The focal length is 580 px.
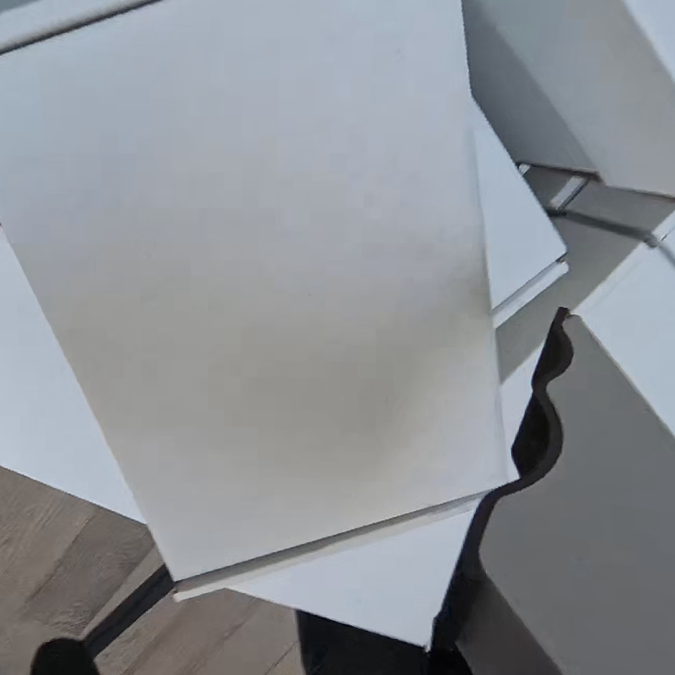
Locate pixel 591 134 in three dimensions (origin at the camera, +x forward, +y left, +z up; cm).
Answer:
(19.1, -7.2, 6.1)

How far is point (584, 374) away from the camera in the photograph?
0.362 ft

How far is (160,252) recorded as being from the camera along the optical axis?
0.123 meters

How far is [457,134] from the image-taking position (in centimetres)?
13.3

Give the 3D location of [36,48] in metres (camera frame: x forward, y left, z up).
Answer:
(0.101, 0.057, 0.055)

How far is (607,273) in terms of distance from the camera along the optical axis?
0.764 ft

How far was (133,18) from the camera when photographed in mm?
105

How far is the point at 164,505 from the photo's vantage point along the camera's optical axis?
0.150 metres

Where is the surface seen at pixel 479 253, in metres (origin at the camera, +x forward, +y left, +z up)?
(0.146, -0.031, 0.020)

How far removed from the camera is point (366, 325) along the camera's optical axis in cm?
14.4

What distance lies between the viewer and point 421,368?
154 mm

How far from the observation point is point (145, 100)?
11.1 cm
